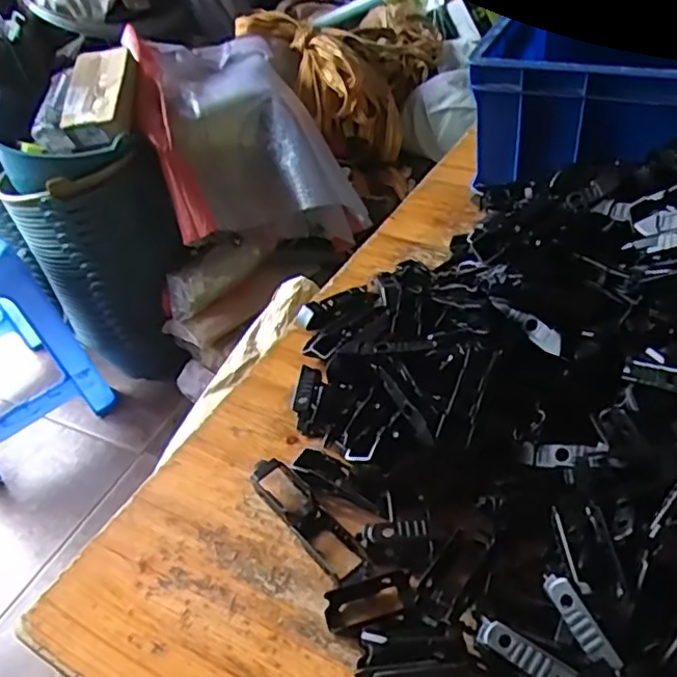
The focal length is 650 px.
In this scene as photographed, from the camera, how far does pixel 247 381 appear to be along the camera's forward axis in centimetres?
47.0

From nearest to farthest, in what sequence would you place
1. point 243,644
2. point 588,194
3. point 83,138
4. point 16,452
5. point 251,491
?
point 243,644 → point 251,491 → point 588,194 → point 83,138 → point 16,452

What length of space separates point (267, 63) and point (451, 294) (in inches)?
48.68

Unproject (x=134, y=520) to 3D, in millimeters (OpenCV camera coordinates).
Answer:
(-123, 110, 390)

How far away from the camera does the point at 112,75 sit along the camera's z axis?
4.456 feet

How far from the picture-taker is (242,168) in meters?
1.42

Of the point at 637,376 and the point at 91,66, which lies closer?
the point at 637,376

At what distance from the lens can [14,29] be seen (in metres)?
1.39

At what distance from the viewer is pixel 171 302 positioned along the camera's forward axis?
1428 mm

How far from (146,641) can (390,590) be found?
0.13 m

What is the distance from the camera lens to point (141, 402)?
1.60 m

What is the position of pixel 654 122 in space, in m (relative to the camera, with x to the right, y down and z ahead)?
(0.239, -0.164, 0.490)

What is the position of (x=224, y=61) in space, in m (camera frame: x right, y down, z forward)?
(-0.267, -0.651, 1.522)

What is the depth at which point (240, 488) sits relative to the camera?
39.6cm

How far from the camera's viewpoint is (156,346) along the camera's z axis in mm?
1583

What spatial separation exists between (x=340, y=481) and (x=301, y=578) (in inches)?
2.37

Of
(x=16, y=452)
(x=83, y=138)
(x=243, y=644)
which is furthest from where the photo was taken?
(x=16, y=452)

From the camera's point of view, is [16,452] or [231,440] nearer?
[231,440]

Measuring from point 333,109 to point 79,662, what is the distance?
1413 millimetres

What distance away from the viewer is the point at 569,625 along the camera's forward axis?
0.28m

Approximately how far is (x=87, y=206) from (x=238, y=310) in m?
0.40

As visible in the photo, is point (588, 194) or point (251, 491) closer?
point (251, 491)

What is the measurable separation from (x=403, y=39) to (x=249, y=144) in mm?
498
